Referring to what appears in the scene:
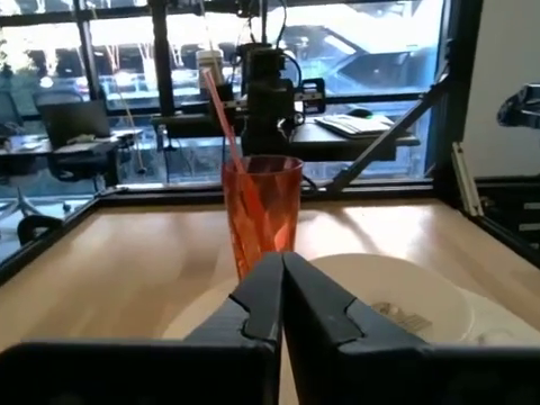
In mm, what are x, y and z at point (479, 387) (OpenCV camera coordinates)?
(20, 18, 37)

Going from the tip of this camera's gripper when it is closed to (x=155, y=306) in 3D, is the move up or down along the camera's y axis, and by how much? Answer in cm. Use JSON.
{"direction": "down", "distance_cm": 10.4}

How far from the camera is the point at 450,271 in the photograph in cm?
47.6

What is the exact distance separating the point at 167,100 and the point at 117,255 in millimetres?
764

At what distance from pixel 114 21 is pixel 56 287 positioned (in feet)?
10.182

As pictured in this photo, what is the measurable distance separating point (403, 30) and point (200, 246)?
10.432 feet

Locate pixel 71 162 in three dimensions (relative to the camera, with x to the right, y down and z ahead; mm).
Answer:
(-1312, -264, 2294)

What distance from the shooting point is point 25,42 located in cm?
293.9

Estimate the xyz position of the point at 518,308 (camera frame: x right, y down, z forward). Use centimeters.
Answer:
(25.9, 11.2, 40.1)

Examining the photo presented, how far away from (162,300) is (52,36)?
340.0cm

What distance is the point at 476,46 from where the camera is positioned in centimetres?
64.1

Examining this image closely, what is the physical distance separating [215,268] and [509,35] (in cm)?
62.3

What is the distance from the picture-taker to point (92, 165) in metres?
2.293

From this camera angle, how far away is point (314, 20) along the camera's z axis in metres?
3.087

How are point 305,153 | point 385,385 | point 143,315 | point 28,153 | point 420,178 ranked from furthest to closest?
point 28,153 → point 305,153 → point 420,178 → point 143,315 → point 385,385

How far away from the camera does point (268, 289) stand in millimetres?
78

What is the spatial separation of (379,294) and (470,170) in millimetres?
402

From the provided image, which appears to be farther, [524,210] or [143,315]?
[524,210]

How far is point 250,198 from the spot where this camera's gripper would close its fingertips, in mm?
269

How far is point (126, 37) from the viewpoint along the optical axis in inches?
116.35

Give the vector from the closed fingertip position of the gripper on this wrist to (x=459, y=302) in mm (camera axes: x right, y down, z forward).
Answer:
(166, 68, 224)

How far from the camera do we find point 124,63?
9.900ft

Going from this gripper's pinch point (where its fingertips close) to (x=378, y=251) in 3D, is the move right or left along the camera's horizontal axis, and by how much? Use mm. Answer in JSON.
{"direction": "right", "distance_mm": 153}

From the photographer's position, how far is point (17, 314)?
0.407m

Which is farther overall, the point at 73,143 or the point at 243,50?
the point at 73,143

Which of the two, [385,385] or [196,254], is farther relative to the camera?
[196,254]

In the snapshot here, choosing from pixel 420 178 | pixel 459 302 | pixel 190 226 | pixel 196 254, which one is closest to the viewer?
pixel 459 302
